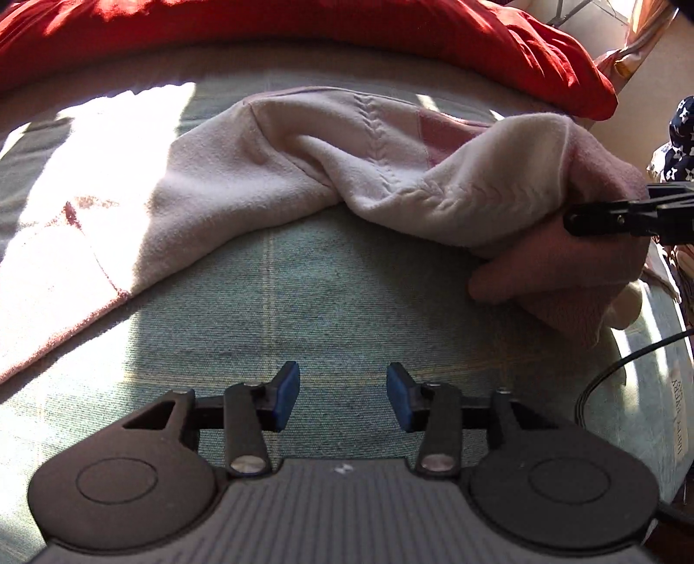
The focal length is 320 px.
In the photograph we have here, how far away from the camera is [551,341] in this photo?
0.22 m

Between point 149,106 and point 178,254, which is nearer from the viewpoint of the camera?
point 178,254

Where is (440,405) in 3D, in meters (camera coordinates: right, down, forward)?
(0.029, 0.034, 0.090)

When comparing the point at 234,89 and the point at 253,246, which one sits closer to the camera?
the point at 253,246

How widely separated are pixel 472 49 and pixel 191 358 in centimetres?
60.9

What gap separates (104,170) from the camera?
0.710ft

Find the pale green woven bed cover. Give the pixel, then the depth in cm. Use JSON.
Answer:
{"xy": [325, 304], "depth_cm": 20.2}

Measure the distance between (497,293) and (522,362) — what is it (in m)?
0.06

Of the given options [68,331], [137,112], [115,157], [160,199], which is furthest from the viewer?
[137,112]

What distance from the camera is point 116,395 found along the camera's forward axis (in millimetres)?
147

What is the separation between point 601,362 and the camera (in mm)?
227

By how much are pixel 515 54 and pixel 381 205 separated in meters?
0.54

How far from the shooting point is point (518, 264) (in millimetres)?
179

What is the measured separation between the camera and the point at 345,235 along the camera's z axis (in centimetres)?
23.0

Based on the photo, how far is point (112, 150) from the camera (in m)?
0.23

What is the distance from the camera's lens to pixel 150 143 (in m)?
0.24

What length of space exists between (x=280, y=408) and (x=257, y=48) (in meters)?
0.47

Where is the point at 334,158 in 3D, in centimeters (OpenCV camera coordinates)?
(-0.7, -10.3, 23.3)
